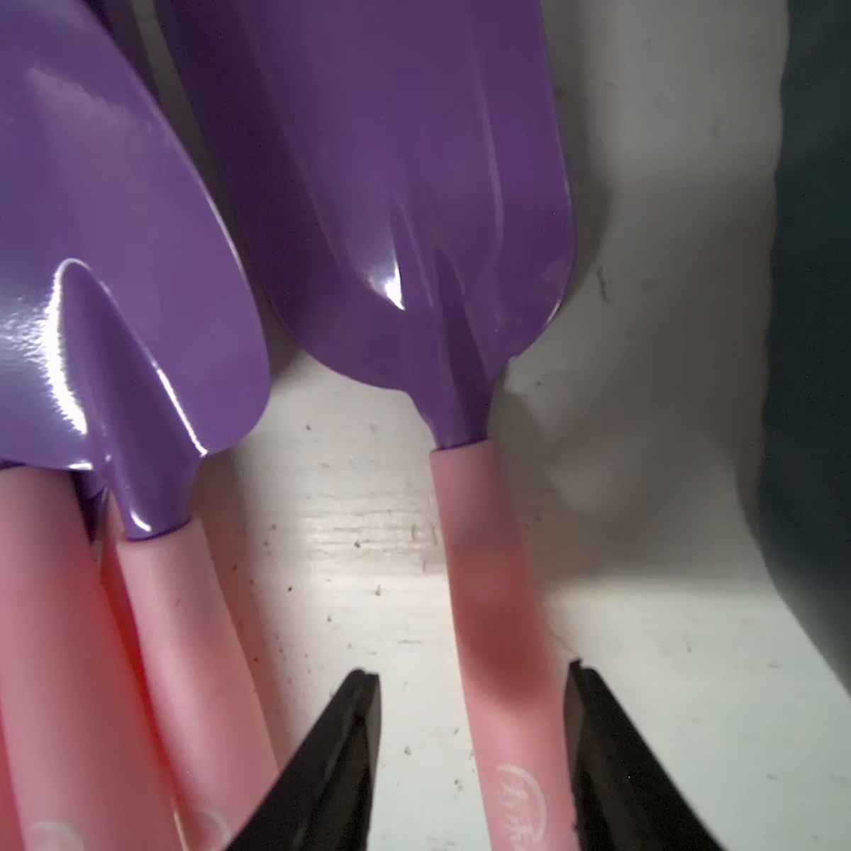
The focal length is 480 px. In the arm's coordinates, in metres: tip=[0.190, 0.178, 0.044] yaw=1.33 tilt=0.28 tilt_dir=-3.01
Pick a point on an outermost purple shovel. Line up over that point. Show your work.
Outermost purple shovel: pixel (485, 574)
Going straight down, the gripper lands at: (476, 647)
Gap right in the picture ≈ 0.002 m
Gap up in the picture ≈ 0.015 m
Picture right, in the arm's axes = (cos(yaw), sin(yaw)) = (cos(1.33), sin(1.33)) = (0.238, 0.971)
Picture up, in the arm's axes = (-sin(yaw), cos(yaw)) = (-0.971, 0.238)
Move = gap right × picture right + gap up × picture up = 0.002 × (0.238, 0.971) + 0.015 × (-0.971, 0.238) = (-0.014, 0.006) m
New position = tip + move = (0.190, 0.178) + (-0.014, 0.006) = (0.176, 0.184) m
Length of the move = √((-0.014)² + 0.006²) = 0.015 m
Lined up already (within 0.02 m)? 0.015 < 0.02, so yes
